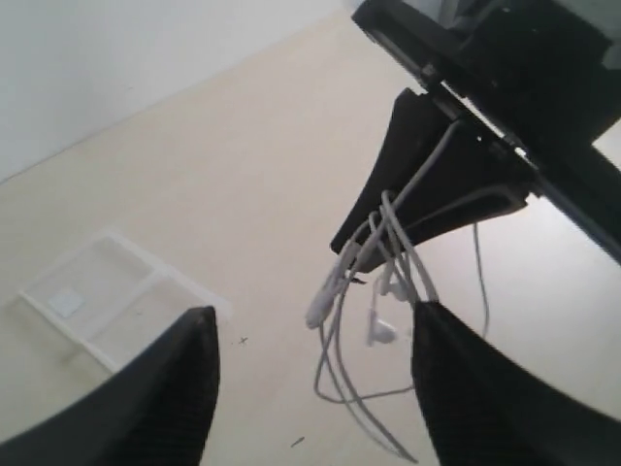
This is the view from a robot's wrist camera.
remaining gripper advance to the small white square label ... 32.2 centimetres
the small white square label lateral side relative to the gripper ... left
